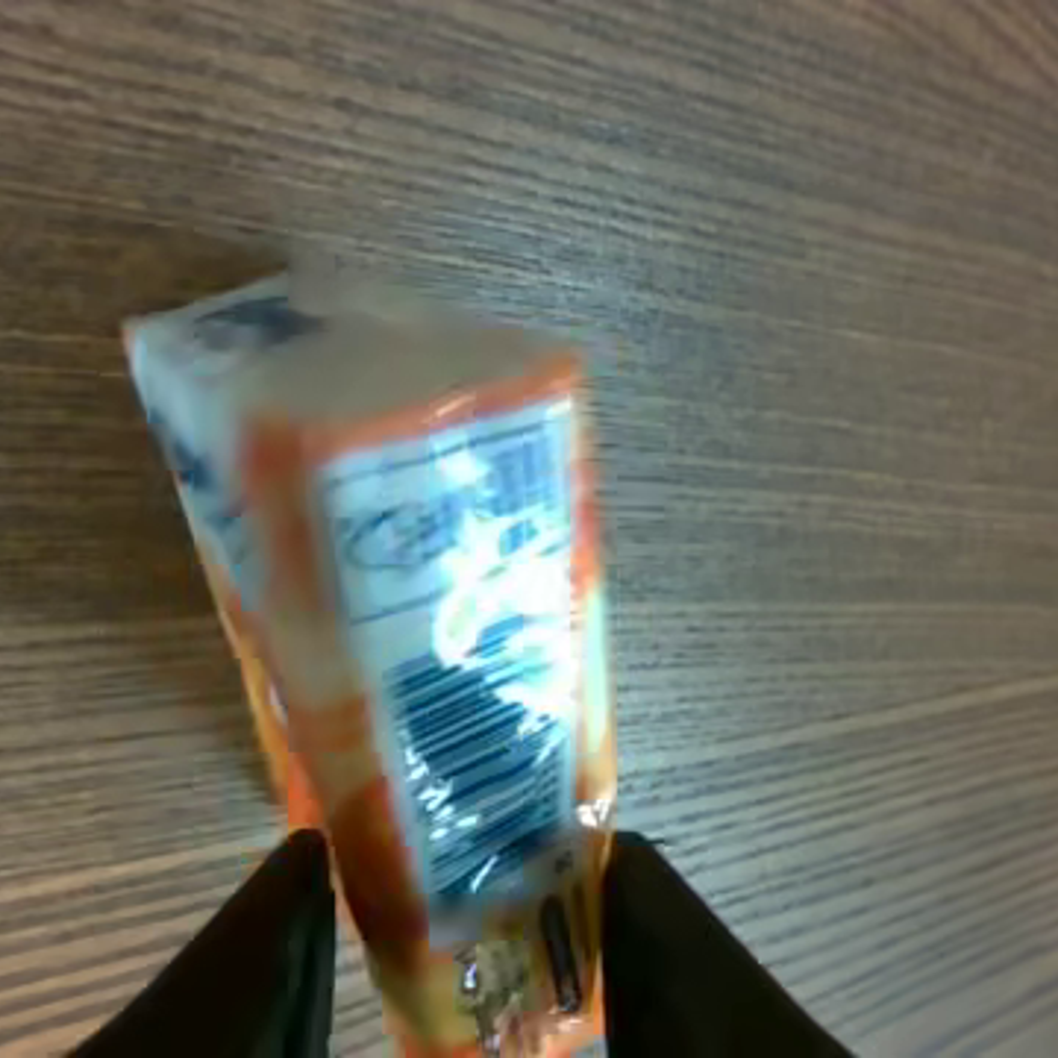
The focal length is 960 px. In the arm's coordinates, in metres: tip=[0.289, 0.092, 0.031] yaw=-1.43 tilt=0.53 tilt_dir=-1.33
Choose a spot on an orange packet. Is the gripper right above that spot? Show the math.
Orange packet: at (421, 621)
Where the gripper would land: (465, 877)
Error right in the picture ≈ -0.013 m
Error up in the picture ≈ 0.040 m
Picture right, in the arm's axes = (cos(yaw), sin(yaw)) = (cos(-1.43), sin(-1.43)) = (0.140, -0.990)
Picture up, in the arm's axes = (-sin(yaw), cos(yaw)) = (0.990, 0.140)
Move = error right × picture right + error up × picture up = -0.013 × (0.140, -0.990) + 0.040 × (0.990, 0.140) = (0.038, 0.018) m
Goal = tip + move = (0.289, 0.092) + (0.038, 0.018) = (0.327, 0.110) m
Distance to move = √(0.038² + 0.018²) = 0.042 m
Lined up (within 0.02 m)? 0.042 ≥ 0.02, so no
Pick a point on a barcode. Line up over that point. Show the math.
Barcode: at (471, 739)
Where the gripper would land: (465, 877)
Error right in the picture ≈ -0.010 m
Error up in the picture ≈ 0.031 m
Picture right, in the arm's axes = (cos(yaw), sin(yaw)) = (cos(-1.43), sin(-1.43)) = (0.140, -0.990)
Picture up, in the arm's axes = (-sin(yaw), cos(yaw)) = (0.990, 0.140)
Move = error right × picture right + error up × picture up = -0.010 × (0.140, -0.990) + 0.031 × (0.990, 0.140) = (0.029, 0.014) m
Goal = tip + move = (0.289, 0.092) + (0.029, 0.014) = (0.318, 0.106) m
Distance to move = √(0.029² + 0.014²) = 0.032 m
Lined up before the move (within 0.02 m)? 0.032 ≥ 0.02, so no
